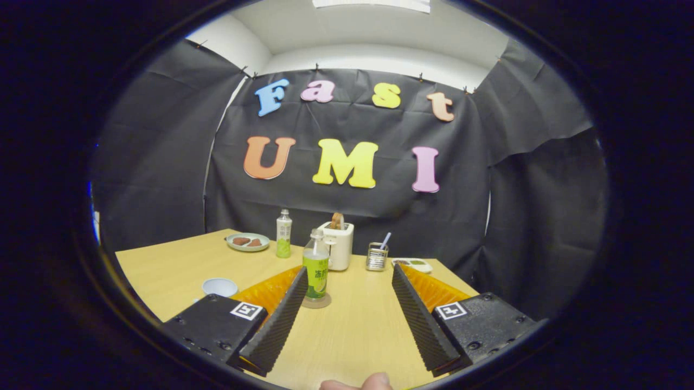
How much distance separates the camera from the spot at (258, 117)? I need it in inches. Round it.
36
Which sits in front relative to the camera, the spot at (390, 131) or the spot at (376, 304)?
spot at (376, 304)
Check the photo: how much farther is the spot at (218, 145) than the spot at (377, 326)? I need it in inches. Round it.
23
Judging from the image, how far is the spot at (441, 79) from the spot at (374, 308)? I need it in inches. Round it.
66
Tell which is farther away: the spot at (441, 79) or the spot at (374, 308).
spot at (441, 79)
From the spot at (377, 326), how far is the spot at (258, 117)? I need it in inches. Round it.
52
